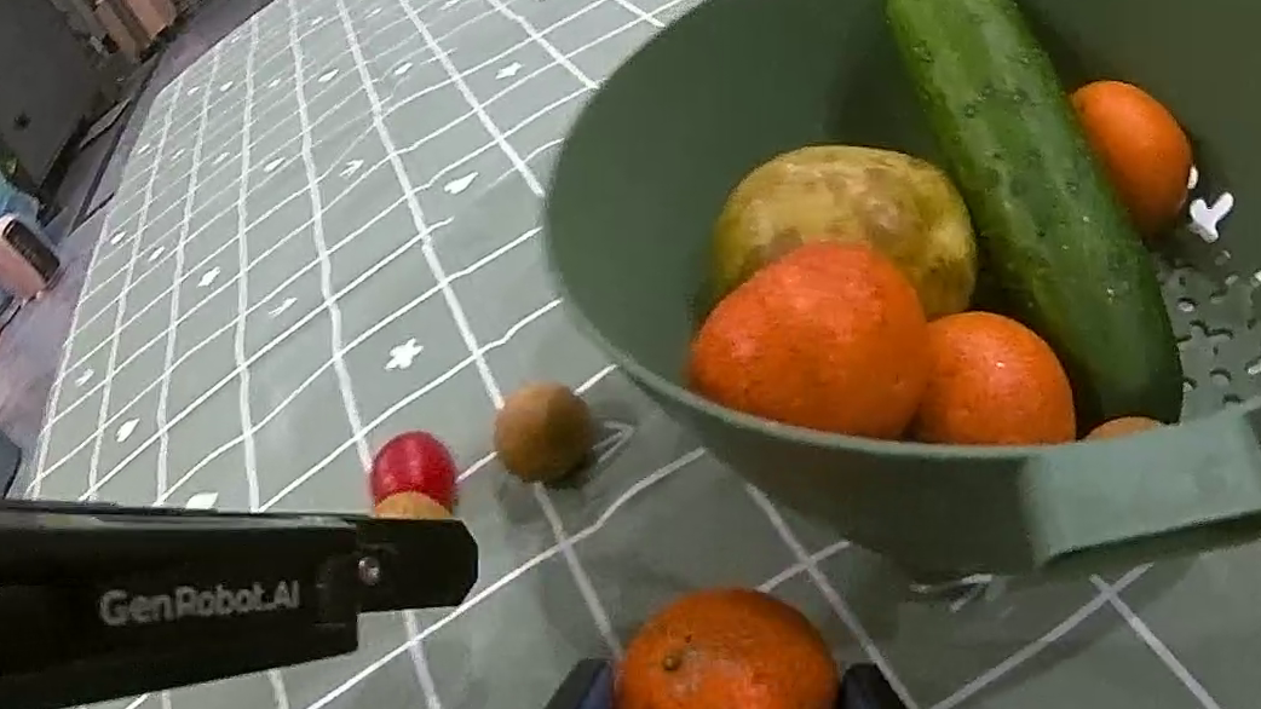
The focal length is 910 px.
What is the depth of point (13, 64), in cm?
219.8
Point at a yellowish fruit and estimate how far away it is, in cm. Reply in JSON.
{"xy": [894, 202], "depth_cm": 18.5}
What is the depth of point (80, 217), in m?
2.064
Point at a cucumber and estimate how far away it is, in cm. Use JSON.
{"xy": [1061, 246], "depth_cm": 18.4}
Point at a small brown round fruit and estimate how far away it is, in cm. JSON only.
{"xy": [545, 426], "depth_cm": 23.4}
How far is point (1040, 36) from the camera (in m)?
0.235
